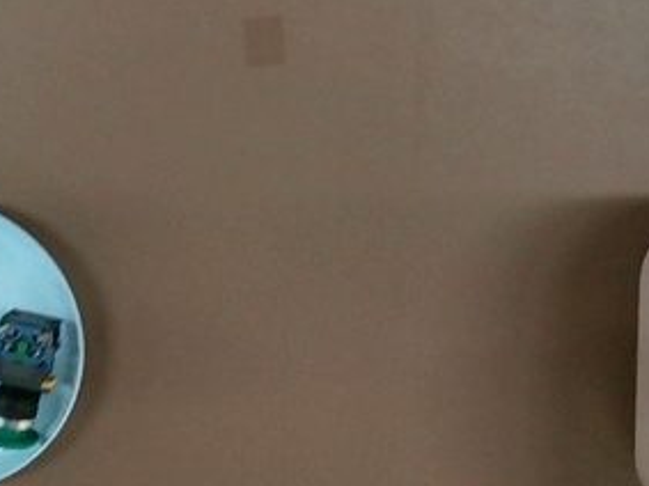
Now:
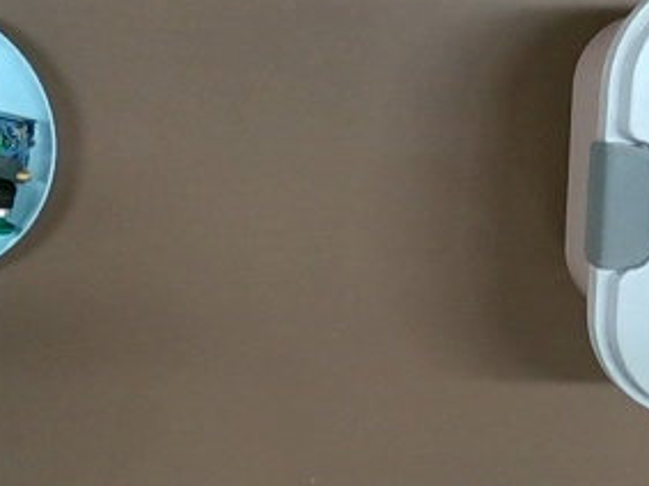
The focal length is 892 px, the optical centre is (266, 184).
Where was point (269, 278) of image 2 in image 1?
out of view
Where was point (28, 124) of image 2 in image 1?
[54, 328]
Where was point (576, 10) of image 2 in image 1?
[642, 200]
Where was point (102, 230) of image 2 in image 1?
[132, 436]
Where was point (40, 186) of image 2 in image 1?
[66, 390]
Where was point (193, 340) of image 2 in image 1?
out of view
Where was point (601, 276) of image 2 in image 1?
out of view
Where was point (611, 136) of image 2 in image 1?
out of view
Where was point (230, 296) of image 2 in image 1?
out of view
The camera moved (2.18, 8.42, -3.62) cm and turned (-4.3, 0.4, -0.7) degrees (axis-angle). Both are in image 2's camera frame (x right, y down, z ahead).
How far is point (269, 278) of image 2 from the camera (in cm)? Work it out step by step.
In image 1: out of view, so can't triangulate
Depth by eye ≈ 61.1 cm
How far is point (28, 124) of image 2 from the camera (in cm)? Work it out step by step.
In image 1: (54, 328)
Lens distortion: small
Without the rotation = (54, 328) rotated by (4.3, -0.4, 0.7) degrees = (48, 258)
Shift in y = 258 - 124 = 134 px
Pixels from centre = 258 - 184 = 74 px
Depth = (focal length × move down - pixels from centre × move ahead) / shift = (892 × 8.42 - 74 × (-3.62)) / 134 = (7510.64 - (-267.88)) / 134 = 7778.52 / 134 = 58.0 cm
